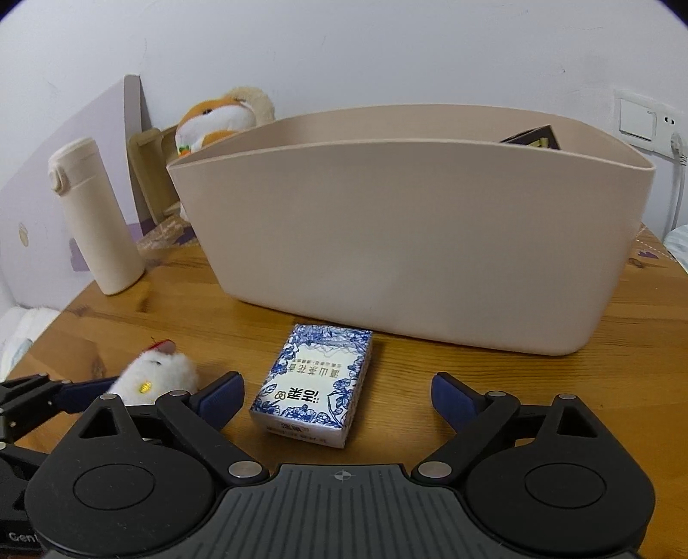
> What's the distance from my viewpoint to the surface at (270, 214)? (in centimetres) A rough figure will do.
16 centimetres
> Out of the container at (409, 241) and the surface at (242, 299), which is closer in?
the container at (409, 241)
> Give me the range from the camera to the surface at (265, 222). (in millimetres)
164 millimetres
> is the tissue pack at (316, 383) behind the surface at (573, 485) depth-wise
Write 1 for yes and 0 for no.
1
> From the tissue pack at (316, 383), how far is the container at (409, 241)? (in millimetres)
78 millimetres
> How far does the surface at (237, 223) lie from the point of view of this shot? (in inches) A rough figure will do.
7 inches
